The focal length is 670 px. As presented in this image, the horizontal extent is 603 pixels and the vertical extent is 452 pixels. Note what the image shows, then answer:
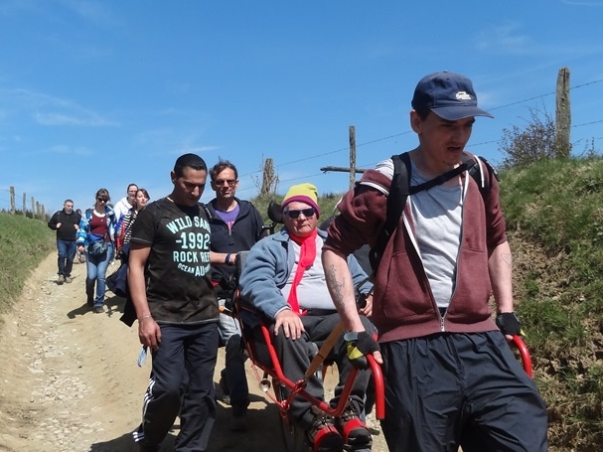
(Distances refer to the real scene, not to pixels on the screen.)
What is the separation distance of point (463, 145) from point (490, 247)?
1.97 feet

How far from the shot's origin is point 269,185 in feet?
68.1

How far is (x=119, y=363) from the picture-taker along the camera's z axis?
8.04 meters

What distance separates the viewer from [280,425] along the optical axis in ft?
17.2

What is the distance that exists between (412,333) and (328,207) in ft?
42.5

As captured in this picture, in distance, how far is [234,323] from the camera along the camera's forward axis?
575 centimetres

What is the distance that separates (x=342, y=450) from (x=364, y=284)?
3.88ft

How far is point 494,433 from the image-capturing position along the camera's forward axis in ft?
8.57

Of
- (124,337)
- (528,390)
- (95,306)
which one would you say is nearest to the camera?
(528,390)

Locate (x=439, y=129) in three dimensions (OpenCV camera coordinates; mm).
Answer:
(568, -396, 2733)

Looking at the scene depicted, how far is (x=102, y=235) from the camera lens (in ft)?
37.1

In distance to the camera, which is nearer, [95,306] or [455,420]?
[455,420]

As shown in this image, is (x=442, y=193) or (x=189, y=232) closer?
(x=442, y=193)

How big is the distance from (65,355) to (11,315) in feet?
7.54

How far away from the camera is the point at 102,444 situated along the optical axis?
5.56 metres

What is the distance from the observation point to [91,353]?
8.88 meters

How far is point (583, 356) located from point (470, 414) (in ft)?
10.1

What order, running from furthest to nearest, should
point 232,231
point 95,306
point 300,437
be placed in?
point 95,306
point 232,231
point 300,437

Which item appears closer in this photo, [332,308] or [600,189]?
[332,308]

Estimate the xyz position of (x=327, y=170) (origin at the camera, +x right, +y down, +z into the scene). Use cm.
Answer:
(65, -140, 1676)

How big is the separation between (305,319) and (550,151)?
755cm

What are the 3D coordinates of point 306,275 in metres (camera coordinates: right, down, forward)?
(0.04, 0.35, 4.75)

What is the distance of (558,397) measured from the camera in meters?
5.14
